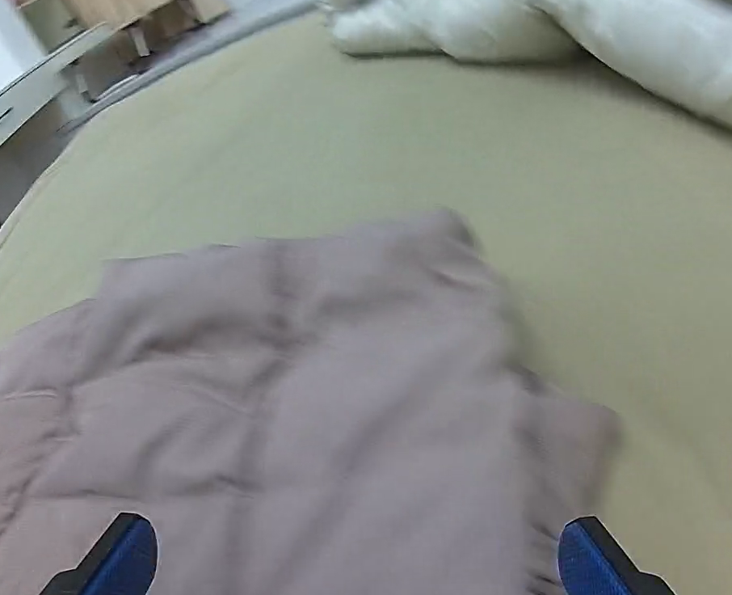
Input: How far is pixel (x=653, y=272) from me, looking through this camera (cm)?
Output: ~36.0cm
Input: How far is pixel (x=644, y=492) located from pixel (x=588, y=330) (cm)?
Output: ~13.4cm
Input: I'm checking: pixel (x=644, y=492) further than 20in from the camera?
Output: no
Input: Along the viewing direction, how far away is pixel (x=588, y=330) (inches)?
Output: ~13.5in
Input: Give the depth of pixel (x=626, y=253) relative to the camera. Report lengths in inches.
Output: ~15.1in
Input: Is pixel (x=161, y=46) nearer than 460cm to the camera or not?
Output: yes
